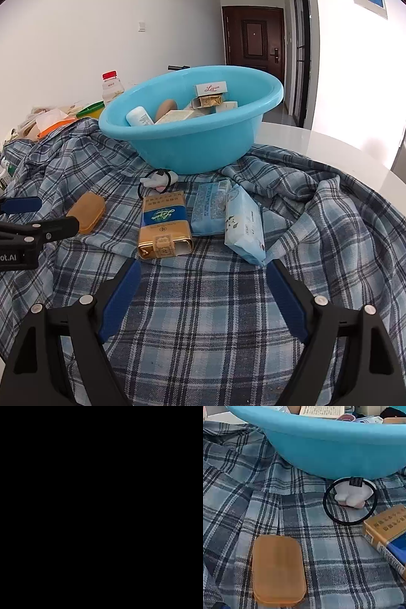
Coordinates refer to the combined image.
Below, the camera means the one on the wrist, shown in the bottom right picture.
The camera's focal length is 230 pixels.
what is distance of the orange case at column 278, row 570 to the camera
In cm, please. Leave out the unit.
17.6

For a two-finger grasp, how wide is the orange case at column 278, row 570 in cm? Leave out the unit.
4.2

